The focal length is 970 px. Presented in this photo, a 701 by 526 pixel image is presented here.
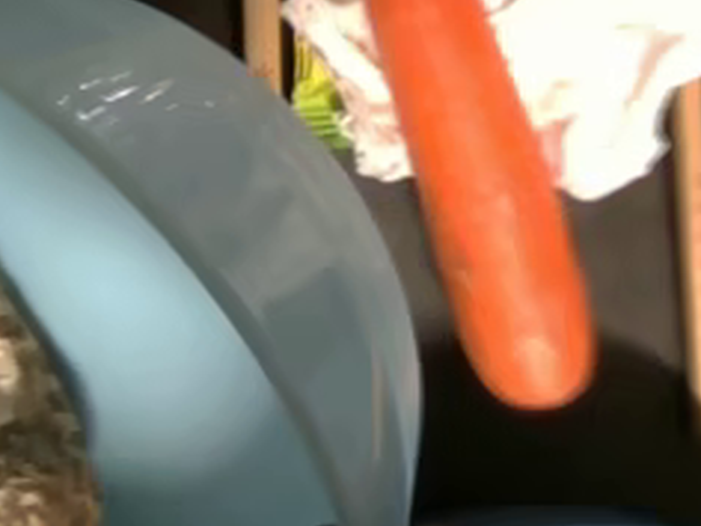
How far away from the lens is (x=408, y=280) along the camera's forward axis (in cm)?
22.4

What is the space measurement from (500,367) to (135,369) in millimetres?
96

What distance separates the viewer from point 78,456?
0.141 metres

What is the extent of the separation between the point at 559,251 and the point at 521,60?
0.133ft

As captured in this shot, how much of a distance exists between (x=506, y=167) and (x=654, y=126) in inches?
1.41

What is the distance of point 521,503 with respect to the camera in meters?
0.246

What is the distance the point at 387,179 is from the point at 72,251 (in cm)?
9.4

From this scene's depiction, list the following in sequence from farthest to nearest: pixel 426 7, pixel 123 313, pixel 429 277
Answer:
pixel 429 277, pixel 426 7, pixel 123 313

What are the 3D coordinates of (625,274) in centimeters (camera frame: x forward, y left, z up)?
(23.6, -6.8, -0.3)

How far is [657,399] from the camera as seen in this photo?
0.246 metres

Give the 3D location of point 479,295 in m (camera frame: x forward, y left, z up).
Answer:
(0.202, -0.027, -0.007)

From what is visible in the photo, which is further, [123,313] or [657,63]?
[657,63]

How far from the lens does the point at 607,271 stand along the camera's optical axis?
23.5 cm

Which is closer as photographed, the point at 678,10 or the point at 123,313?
the point at 123,313

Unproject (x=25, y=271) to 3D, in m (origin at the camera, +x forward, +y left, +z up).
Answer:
(0.134, 0.045, -0.001)

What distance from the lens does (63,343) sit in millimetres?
138

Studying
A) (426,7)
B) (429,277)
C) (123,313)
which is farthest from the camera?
(429,277)

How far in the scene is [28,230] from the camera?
0.131 metres

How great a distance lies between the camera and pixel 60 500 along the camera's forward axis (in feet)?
0.457

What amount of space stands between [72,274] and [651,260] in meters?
0.153

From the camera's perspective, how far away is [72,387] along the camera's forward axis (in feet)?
0.461

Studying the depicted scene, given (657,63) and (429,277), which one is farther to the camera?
(429,277)
